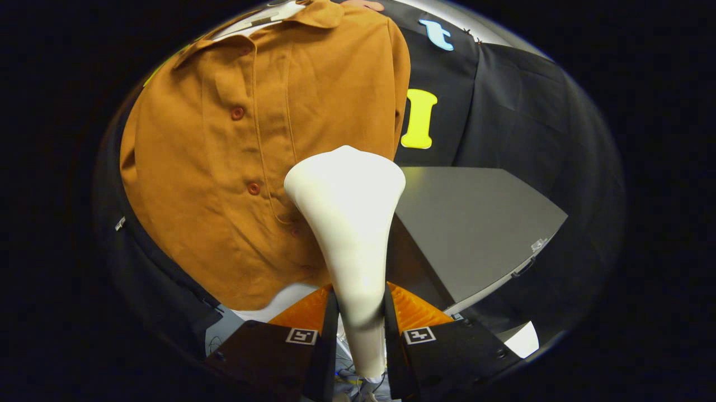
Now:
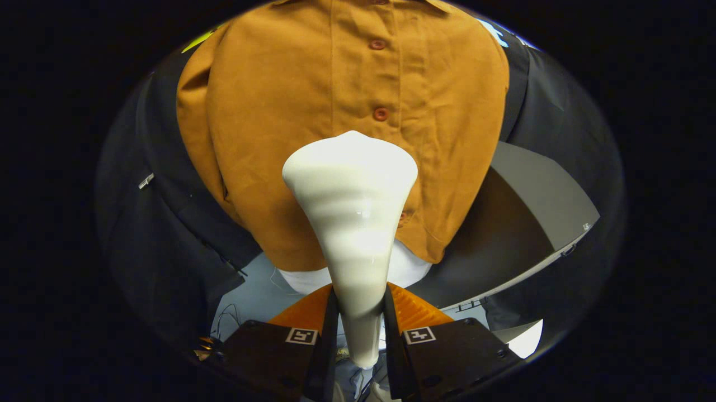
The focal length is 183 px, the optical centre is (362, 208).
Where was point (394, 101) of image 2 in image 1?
[260, 172]
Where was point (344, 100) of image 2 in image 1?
[222, 181]
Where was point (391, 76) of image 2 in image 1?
[252, 148]
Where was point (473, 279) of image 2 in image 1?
hidden
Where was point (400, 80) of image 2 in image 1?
[261, 150]
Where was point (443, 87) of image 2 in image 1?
[309, 142]
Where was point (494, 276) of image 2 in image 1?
hidden
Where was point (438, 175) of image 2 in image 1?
hidden
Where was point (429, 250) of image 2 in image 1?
hidden
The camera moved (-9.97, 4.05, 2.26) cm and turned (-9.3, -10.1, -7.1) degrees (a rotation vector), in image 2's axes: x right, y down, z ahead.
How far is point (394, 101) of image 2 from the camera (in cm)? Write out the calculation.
In image 1: (260, 172)
Lens distortion: too large to triangulate
Estimated depth ≈ 14.9 cm
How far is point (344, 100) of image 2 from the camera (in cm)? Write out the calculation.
In image 1: (222, 181)
Lens distortion: too large to triangulate
Estimated depth ≈ 14.7 cm
